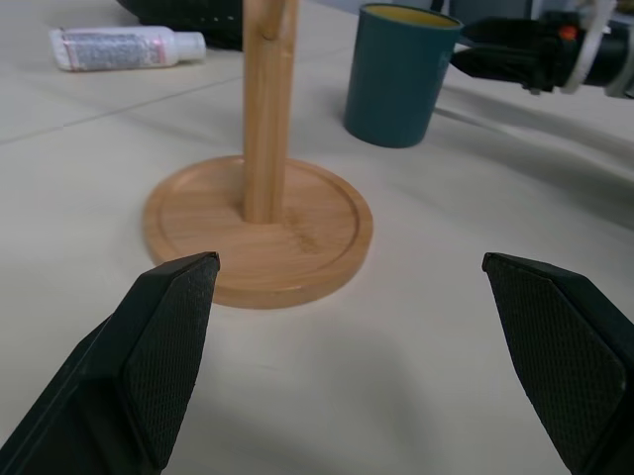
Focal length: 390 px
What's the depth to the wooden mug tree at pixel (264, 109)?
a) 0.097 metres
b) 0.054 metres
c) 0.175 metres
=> c
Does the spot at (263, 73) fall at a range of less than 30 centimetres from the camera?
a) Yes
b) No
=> a
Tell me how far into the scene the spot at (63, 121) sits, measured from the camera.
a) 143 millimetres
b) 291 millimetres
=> b
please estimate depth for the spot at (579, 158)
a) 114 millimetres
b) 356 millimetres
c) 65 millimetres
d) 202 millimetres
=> b
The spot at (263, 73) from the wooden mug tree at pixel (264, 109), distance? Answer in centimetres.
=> 1.6 centimetres
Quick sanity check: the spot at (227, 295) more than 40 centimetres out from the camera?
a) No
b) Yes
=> a
